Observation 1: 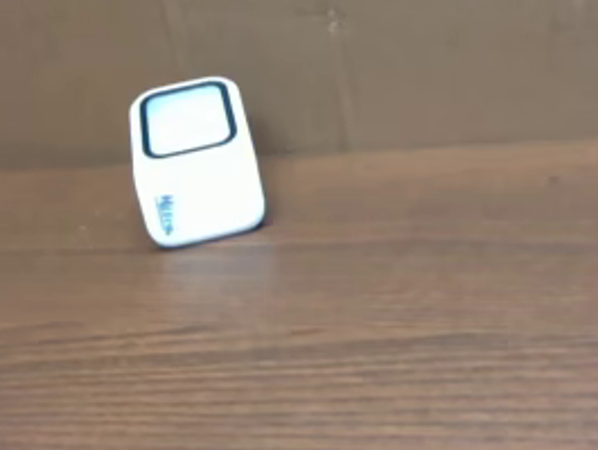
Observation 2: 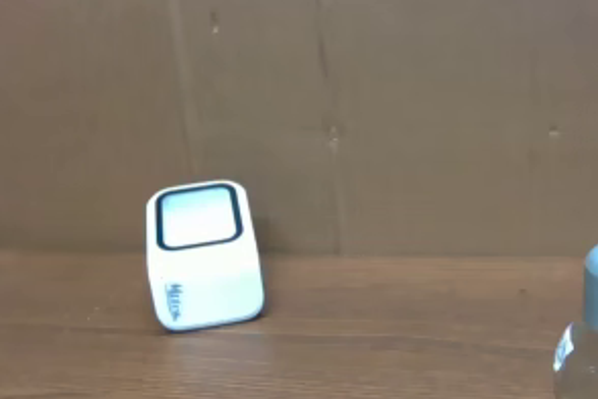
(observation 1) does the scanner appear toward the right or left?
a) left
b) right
a)
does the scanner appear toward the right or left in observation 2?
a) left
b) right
a)
